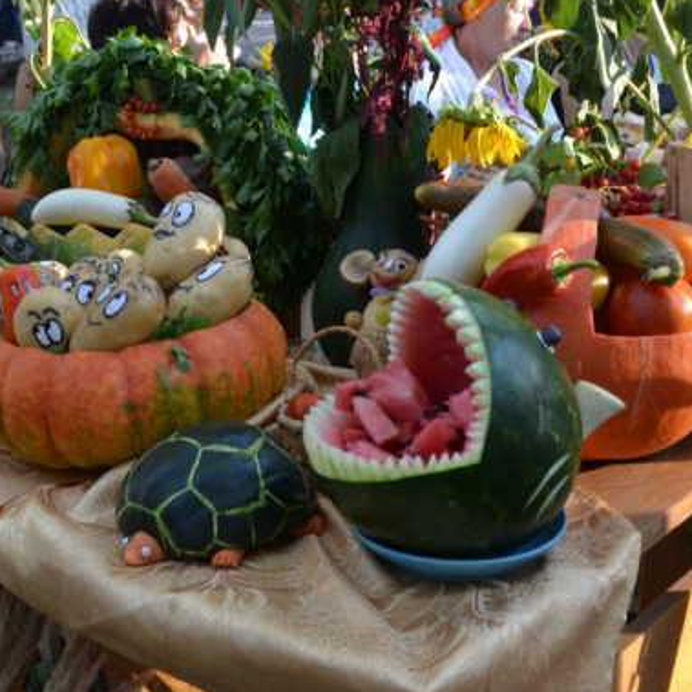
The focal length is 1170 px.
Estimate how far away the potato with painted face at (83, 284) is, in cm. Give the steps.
Edge pixels: (105, 258), (71, 294)
Actual span ~ 7.4 cm
Span in pixels = sqrt((105 - 71)**2 + (294 - 258)**2) = 50 px
Depth = focal length * actual span / span in pixels = 1170 * 7.4 / 50 = 173.2 cm
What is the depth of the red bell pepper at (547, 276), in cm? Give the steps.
Edge pixels: (482, 286), (598, 265)
Actual span ~ 15.7 cm
Span in pixels = sqrt((598 - 482)**2 + (286 - 265)**2) = 118 px
Depth = focal length * actual span / span in pixels = 1170 * 15.7 / 118 = 155.7 cm
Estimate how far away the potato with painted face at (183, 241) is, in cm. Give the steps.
Edge pixels: (215, 202), (148, 275)
Actual span ~ 15.2 cm
Span in pixels = sqrt((215 - 148)**2 + (275 - 202)**2) = 99 px
Depth = focal length * actual span / span in pixels = 1170 * 15.2 / 99 = 179.6 cm
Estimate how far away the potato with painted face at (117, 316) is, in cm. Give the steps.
Edge pixels: (70, 351), (152, 277)
Actual span ~ 15.8 cm
Span in pixels = sqrt((152 - 70)**2 + (351 - 277)**2) = 110 px
Depth = focal length * actual span / span in pixels = 1170 * 15.8 / 110 = 168.1 cm
